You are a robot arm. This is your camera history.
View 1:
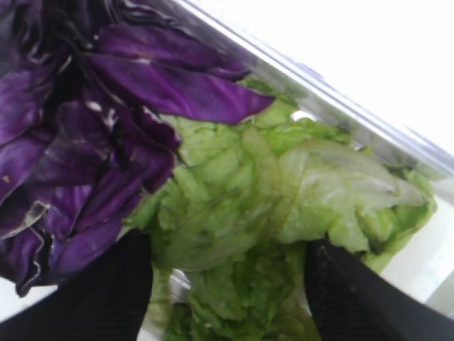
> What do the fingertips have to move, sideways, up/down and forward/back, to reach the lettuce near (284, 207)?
To get to the lettuce near (284, 207): 1.8 cm right, 1.9 cm up and 0.0 cm forward.
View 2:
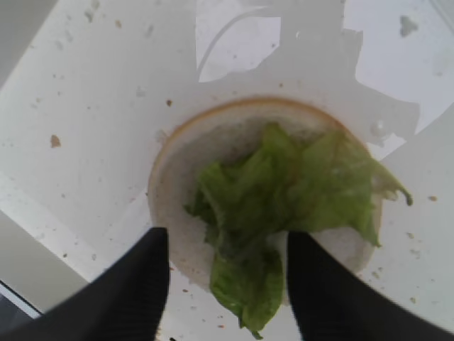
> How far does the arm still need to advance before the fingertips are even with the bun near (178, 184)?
3.0 cm along the approach axis.
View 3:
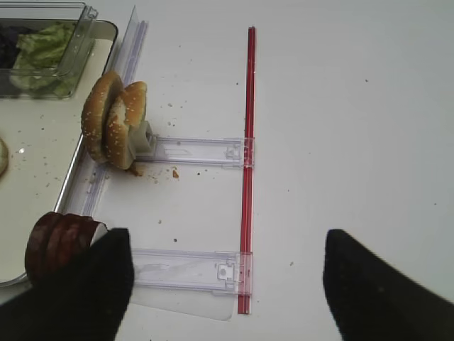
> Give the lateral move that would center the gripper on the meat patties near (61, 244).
It comes to 13.0 cm left.
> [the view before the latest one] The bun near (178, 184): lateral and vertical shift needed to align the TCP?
2.0 cm left and 1.3 cm up to line up with the bun near (178, 184).
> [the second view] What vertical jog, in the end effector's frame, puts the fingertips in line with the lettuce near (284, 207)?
Around 1.9 cm up, I think.
